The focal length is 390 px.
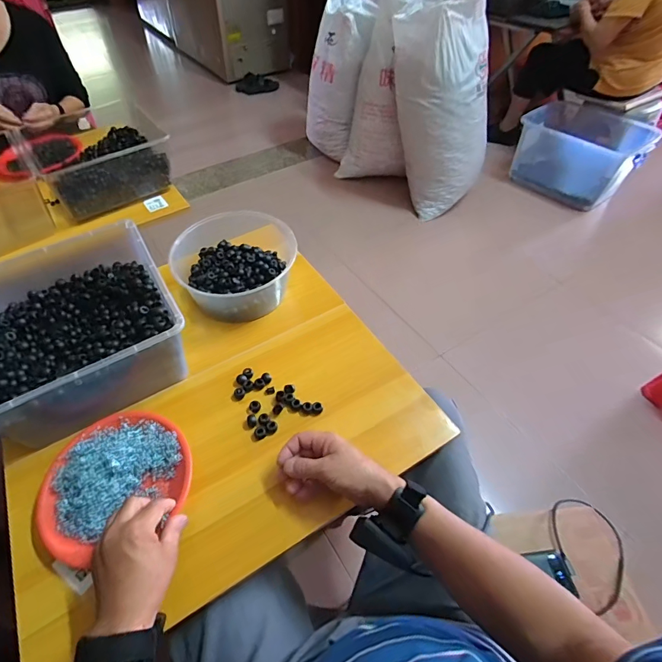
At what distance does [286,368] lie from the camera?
639 millimetres

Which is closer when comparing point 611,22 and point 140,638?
point 140,638

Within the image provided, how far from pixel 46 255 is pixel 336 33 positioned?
1.398 m

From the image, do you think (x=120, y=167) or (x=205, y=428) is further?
(x=120, y=167)

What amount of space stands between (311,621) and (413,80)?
1.527m

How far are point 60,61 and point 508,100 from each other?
71.81 inches

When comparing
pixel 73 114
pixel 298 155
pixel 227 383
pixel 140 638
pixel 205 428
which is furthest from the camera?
pixel 298 155

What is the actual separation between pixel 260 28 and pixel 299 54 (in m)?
0.268

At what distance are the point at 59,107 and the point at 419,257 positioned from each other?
1.314m

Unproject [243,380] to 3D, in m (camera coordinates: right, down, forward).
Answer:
(-0.143, 0.079, 0.623)

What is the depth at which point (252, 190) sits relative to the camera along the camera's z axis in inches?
67.39

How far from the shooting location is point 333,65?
1548mm

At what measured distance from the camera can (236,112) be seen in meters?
2.211

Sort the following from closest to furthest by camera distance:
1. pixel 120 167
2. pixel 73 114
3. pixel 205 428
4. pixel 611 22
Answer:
1. pixel 205 428
2. pixel 120 167
3. pixel 73 114
4. pixel 611 22

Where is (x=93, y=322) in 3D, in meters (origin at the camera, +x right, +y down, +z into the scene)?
(-0.411, -0.015, 0.642)

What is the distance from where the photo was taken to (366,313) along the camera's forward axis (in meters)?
1.420

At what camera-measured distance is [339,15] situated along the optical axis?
1411mm

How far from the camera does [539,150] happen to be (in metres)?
1.608

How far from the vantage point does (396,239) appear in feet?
5.204

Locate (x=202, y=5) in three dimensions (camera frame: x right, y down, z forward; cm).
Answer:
(-73.4, -185.5, 209.5)

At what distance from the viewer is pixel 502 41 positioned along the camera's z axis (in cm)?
170.1

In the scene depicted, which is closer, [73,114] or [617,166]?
[73,114]

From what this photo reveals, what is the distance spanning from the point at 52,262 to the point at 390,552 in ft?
2.250
